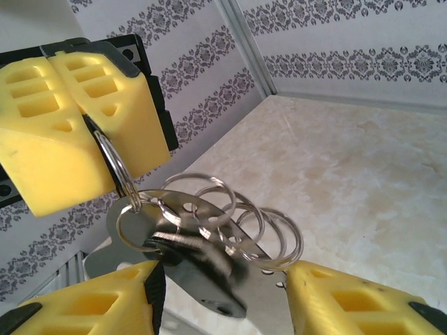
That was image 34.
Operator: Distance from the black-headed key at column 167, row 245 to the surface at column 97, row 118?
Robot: 5.7 cm.
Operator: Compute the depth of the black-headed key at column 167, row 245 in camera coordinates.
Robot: 11.0 cm.
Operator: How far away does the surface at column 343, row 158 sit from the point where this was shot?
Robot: 50.5 cm.
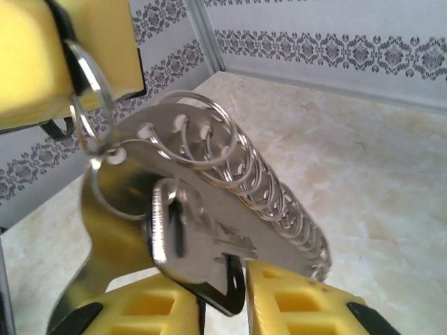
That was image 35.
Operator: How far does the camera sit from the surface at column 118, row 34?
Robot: 6.8 cm.
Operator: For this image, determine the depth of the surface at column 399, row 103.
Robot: 50.5 cm.
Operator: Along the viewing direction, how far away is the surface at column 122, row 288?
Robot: 7.1 cm.
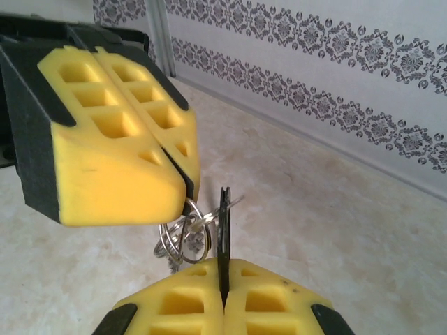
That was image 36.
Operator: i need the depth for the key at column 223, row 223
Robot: 8.7 cm.
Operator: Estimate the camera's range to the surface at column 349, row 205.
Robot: 49.2 cm.
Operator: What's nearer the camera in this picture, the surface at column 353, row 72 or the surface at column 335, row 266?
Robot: The surface at column 335, row 266.
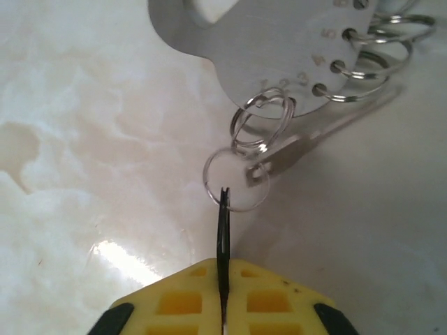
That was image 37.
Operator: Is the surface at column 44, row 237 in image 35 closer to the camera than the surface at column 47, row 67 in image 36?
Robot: No.
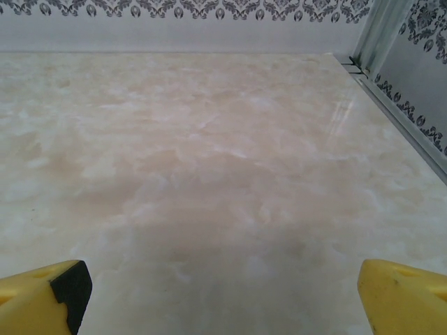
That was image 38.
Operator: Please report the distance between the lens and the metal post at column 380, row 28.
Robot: 41.8 cm.
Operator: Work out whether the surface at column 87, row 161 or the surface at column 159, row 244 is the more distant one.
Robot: The surface at column 87, row 161.
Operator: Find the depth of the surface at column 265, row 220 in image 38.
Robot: 20.7 cm.
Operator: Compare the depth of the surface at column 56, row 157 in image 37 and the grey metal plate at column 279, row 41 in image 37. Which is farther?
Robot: The surface at column 56, row 157 in image 37.
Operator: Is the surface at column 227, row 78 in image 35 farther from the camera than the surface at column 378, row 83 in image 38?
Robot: Yes.
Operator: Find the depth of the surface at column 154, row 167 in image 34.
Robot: 9.3 cm.
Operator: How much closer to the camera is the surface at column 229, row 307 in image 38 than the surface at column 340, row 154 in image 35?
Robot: 29.5 cm.
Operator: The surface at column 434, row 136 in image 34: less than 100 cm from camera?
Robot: Yes.
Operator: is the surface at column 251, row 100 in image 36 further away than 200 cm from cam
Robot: No.
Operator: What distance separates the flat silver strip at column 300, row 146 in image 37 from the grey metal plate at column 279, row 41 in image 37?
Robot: 3.7 cm.
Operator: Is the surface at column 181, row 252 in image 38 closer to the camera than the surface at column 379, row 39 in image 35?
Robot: Yes.
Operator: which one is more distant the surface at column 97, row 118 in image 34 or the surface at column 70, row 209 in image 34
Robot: The surface at column 70, row 209 in image 34.
